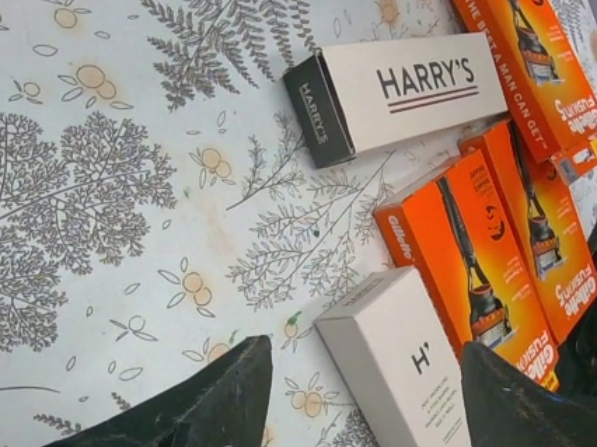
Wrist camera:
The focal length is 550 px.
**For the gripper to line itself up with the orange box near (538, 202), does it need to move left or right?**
right

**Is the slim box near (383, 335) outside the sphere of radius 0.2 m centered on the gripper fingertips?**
no

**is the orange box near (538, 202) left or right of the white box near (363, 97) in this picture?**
right

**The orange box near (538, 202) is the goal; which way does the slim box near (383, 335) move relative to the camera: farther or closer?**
farther

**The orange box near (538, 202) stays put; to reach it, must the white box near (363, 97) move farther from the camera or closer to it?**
farther

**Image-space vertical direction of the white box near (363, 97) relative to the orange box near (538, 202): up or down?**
up

